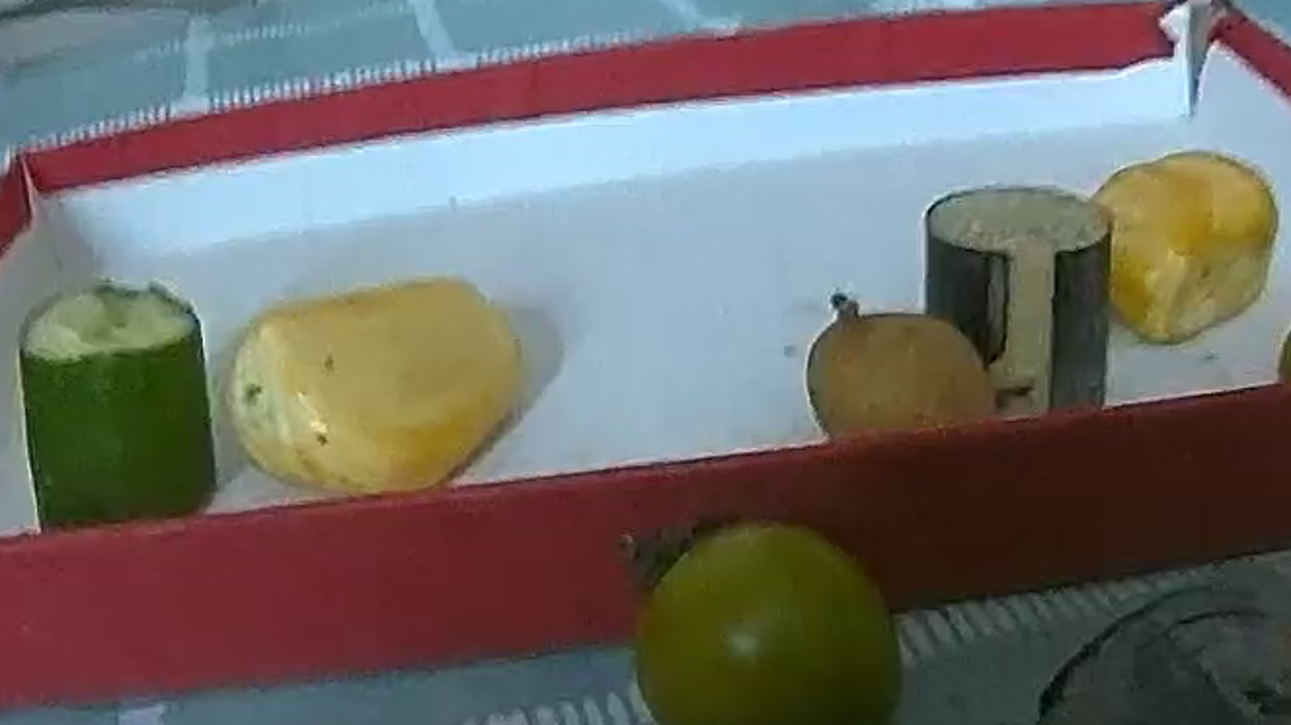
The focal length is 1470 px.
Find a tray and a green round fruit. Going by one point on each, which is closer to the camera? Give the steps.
Tray: pixel (658, 207), depth ≈ 35.0 cm
Green round fruit: pixel (767, 638), depth ≈ 17.4 cm
Comparison: 17.4 < 35.0
Closer: green round fruit
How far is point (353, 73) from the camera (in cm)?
48.2
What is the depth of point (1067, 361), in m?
0.250
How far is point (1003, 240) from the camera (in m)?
0.246
